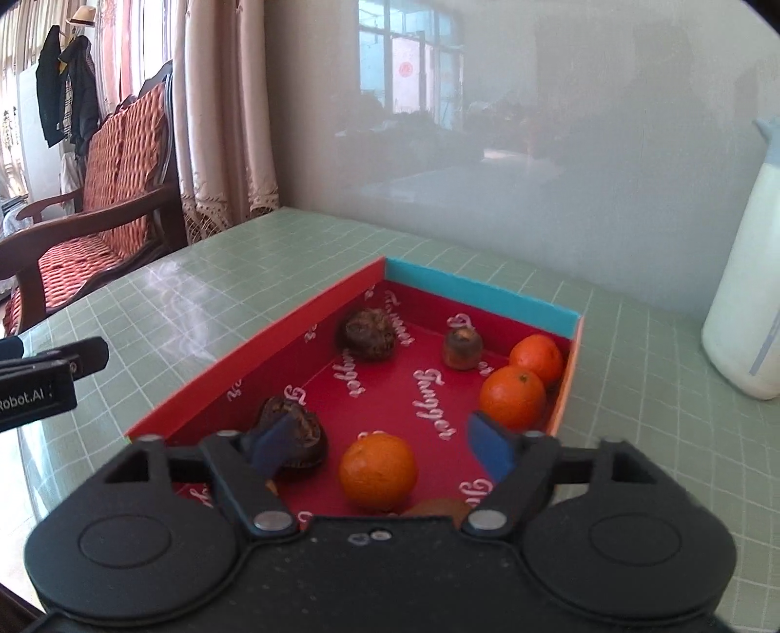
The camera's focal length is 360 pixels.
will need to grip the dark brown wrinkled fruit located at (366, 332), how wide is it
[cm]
From the image, the width of the dark brown wrinkled fruit located at (366, 332) is estimated at 4.1 cm.
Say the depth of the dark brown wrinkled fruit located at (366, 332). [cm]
The range from the camera to the dark brown wrinkled fruit located at (366, 332) is 26.3 cm.
